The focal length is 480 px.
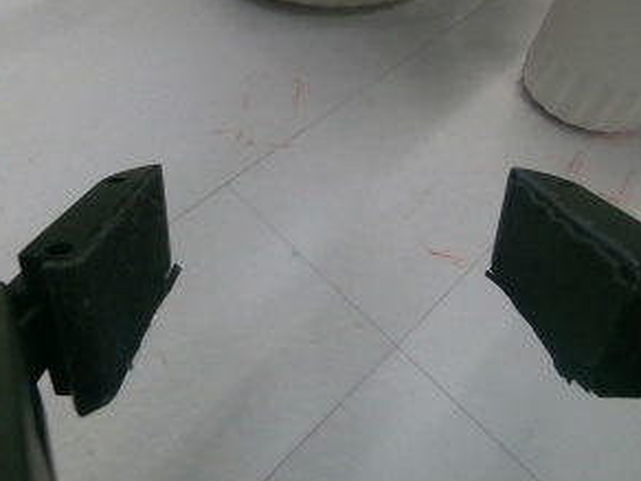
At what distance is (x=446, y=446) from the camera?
5.90 inches

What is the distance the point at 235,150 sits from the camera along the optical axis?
8.01 inches

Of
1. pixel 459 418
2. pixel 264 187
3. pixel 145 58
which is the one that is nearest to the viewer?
pixel 459 418

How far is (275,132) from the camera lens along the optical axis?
0.690ft

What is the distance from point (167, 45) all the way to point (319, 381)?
18.0cm

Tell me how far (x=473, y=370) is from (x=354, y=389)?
0.041 metres

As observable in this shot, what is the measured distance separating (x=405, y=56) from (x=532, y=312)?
0.179 metres

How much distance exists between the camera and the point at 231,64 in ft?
0.756

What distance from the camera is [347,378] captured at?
158mm

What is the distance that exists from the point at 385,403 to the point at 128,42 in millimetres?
206

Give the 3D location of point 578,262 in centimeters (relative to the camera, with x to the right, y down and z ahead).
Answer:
(4.5, 0.4, 8.5)

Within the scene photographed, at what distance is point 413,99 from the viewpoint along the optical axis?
0.227 m

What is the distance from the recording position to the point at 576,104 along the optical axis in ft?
0.685

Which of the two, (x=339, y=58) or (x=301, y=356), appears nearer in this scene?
(x=301, y=356)

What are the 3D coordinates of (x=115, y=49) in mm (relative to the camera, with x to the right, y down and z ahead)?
(-101, -94, 230)

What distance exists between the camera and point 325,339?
0.540 feet

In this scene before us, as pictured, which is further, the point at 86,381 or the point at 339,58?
the point at 339,58
